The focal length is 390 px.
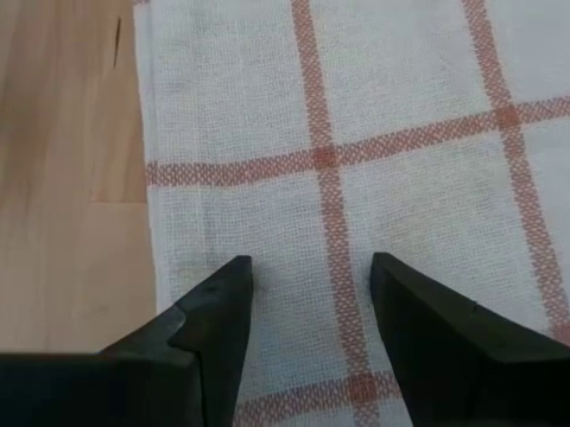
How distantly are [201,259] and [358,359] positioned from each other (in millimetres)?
53

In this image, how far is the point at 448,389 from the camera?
2.75 inches

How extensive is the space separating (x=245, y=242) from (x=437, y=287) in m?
0.054

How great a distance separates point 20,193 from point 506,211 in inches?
5.72

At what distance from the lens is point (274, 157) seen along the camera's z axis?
119 millimetres

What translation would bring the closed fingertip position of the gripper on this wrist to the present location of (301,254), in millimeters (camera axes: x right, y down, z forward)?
(-4, -7, 4)

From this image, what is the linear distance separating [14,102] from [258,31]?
0.080 meters

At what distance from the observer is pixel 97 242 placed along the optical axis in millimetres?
111

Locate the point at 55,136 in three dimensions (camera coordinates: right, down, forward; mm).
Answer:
(-71, -24, 117)

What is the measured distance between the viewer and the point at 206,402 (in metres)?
0.061

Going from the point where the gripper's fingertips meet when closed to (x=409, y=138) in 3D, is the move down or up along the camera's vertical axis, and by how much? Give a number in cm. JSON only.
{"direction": "up", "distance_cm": 4.2}

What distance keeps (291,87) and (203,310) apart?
7.9 centimetres

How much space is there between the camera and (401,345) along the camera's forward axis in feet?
0.291

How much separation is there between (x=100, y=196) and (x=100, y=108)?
28 mm

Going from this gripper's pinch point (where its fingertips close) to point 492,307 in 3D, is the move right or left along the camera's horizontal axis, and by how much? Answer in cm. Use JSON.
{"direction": "right", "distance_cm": 5.1}

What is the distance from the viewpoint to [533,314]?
0.362ft

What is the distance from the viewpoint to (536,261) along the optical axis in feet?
0.371

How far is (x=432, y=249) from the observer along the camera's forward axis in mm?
114

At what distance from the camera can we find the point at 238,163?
118 millimetres

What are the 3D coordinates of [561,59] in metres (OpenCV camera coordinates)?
(0.088, -0.049, 0.124)

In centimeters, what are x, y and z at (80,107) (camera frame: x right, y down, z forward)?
(-6.4, -3.3, 11.9)

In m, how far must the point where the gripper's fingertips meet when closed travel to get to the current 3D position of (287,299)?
0.010
